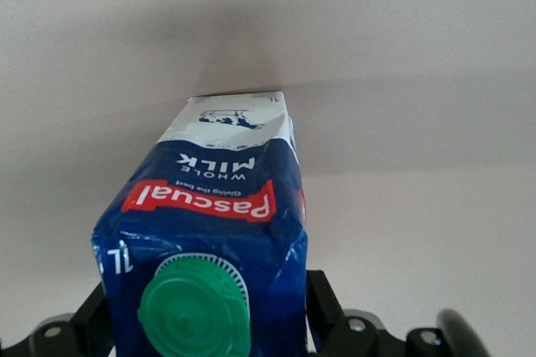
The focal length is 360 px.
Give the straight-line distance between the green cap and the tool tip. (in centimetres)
6.5cm
